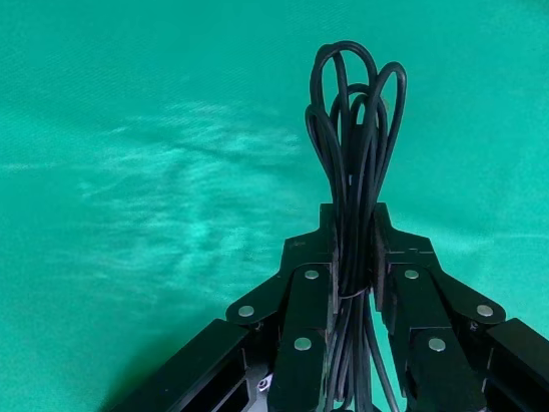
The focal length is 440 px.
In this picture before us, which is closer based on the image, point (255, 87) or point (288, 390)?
point (288, 390)

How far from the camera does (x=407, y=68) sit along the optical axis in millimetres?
247

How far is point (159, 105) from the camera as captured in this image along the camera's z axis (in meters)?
0.240

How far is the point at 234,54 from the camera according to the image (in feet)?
0.780

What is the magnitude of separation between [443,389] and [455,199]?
0.216 metres

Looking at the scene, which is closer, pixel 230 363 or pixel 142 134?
pixel 230 363

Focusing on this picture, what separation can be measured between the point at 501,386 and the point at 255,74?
0.647 feet

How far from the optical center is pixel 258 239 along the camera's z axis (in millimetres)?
260

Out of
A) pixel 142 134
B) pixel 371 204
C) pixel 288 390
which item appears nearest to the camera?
pixel 288 390

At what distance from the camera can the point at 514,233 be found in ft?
0.907

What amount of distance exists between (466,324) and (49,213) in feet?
0.734

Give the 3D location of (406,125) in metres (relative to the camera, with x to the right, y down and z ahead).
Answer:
(0.079, -0.048, 0.254)

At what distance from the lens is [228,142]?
0.810 ft

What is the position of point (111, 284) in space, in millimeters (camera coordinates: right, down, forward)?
(-91, 44, 258)

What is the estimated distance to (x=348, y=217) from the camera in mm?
141

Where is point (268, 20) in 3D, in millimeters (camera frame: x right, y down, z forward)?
(-2, -98, 236)

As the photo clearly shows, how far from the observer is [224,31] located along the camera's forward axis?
235 mm

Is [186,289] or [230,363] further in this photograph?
[186,289]

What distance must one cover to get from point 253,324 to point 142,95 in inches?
6.89

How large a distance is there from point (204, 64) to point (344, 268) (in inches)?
5.80

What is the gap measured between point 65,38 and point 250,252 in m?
0.144

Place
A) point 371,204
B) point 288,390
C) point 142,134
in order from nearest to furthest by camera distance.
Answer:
1. point 288,390
2. point 371,204
3. point 142,134

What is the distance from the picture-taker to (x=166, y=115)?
241 mm
